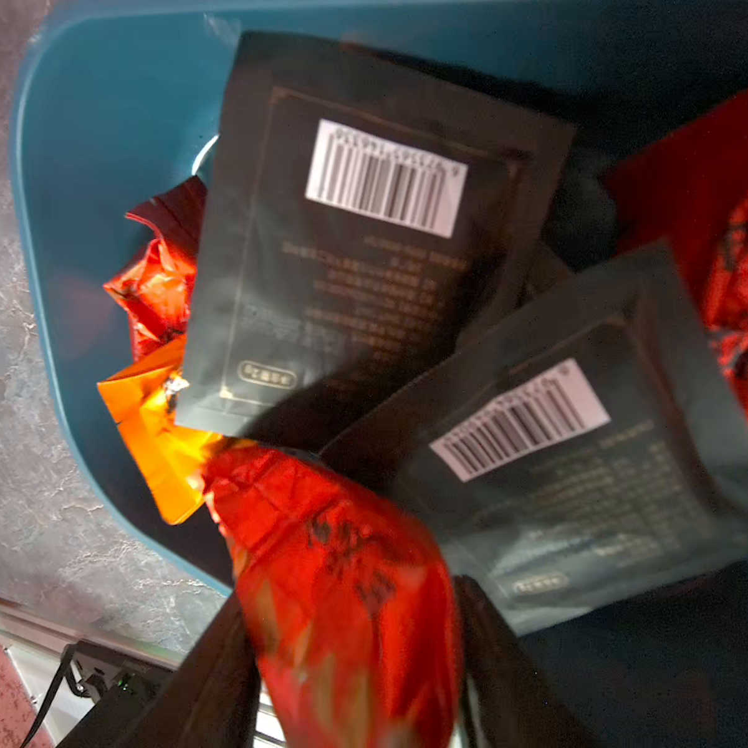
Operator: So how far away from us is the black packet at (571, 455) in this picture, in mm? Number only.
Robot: 96
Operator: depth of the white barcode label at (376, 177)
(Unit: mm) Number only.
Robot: 102
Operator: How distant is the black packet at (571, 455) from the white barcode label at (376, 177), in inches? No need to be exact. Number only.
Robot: 3
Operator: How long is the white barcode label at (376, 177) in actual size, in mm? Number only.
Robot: 37
